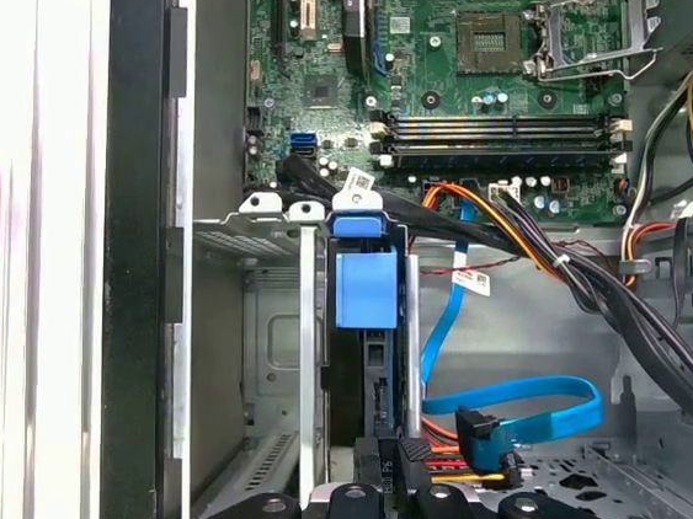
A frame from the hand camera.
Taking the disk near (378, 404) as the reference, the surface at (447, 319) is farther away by 8.2 centimetres.
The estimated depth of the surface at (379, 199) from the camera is 17.2 centimetres.
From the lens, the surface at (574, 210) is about 30.8 centimetres away.
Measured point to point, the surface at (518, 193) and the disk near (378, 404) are 17.2 centimetres apart.
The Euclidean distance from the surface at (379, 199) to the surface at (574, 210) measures 19.1 centimetres.
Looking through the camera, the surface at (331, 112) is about 32.2 centimetres away.
